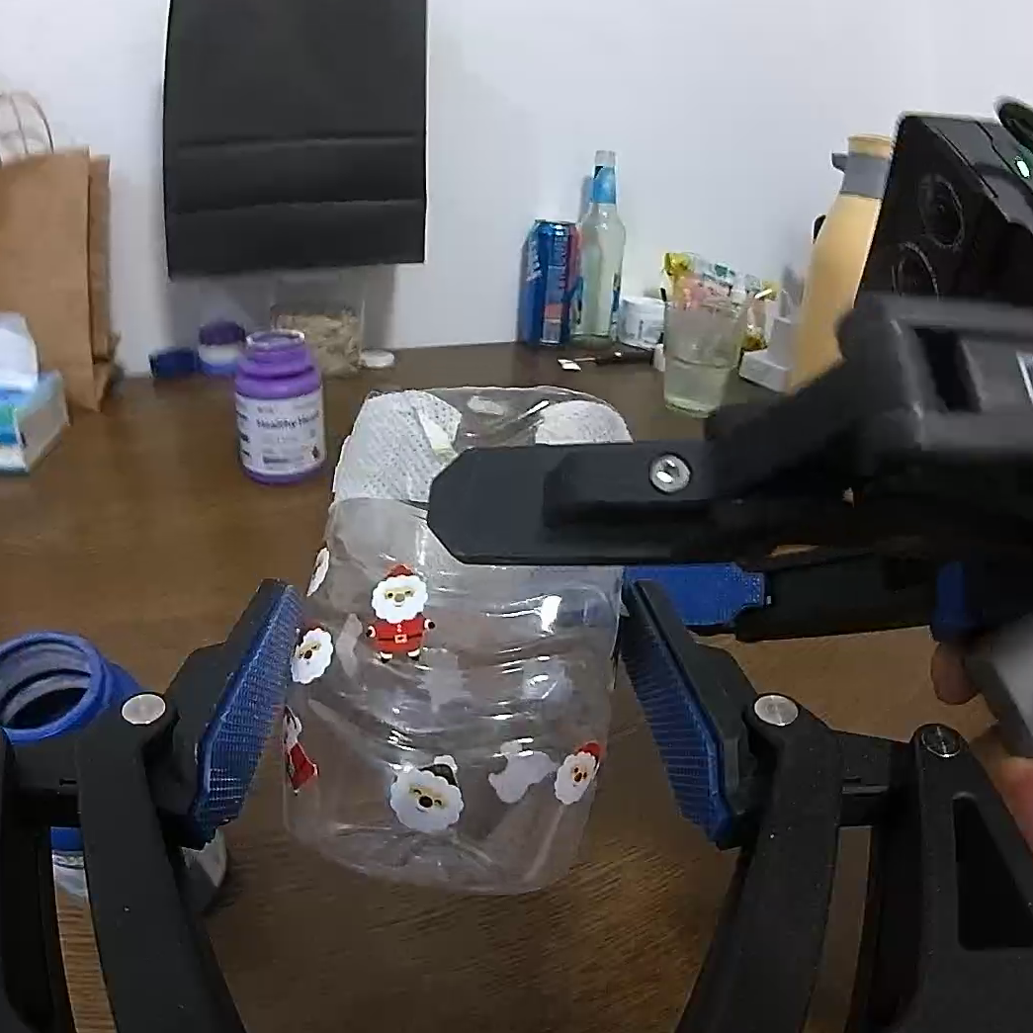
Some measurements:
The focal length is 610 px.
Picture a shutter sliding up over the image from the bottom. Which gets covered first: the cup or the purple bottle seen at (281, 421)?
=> the cup
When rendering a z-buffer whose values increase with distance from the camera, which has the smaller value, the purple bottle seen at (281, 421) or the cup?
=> the cup
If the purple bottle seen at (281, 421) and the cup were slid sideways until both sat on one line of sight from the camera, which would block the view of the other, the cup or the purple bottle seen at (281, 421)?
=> the cup
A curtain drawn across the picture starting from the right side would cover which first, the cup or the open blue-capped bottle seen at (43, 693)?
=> the cup
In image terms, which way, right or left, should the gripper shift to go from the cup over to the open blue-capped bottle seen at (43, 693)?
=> left
